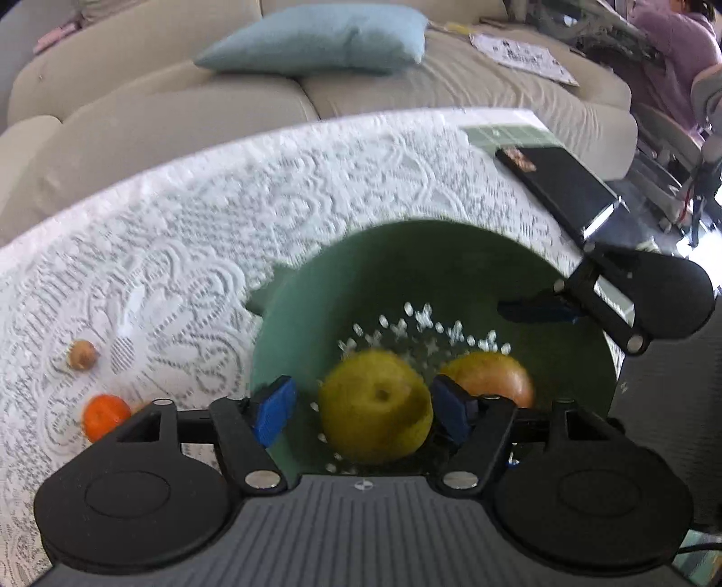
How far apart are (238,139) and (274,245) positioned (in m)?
0.24

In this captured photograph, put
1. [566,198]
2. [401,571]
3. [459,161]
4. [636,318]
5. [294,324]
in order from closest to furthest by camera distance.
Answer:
1. [401,571]
2. [636,318]
3. [294,324]
4. [566,198]
5. [459,161]

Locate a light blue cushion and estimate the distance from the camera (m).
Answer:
(315, 38), 0.471 m

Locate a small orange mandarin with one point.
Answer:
[104, 415]

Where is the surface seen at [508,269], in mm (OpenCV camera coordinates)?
(96, -21, 208)

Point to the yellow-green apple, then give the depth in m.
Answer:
[374, 406], 0.146 m

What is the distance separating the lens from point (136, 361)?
9.00 inches

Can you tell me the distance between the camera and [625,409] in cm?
9.1

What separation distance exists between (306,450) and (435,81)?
65.5cm

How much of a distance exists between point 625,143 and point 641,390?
107.9 cm

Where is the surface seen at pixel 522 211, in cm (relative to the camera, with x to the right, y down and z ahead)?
(17.9, -10.1, 33.9)

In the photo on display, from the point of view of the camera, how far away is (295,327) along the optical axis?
18.1cm

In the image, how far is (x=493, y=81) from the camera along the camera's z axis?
22.86 inches

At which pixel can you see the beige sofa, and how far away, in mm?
[135,118], 467 mm

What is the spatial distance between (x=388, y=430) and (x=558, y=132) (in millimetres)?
796

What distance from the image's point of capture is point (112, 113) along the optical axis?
0.50 metres

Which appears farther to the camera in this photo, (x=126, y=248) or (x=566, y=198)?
(x=566, y=198)

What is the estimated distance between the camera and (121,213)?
0.33 metres

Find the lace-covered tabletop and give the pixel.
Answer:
(180,252)

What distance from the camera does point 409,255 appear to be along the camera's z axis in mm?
214

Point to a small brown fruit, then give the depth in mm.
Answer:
(82, 355), 209 mm

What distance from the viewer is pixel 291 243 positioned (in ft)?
0.98
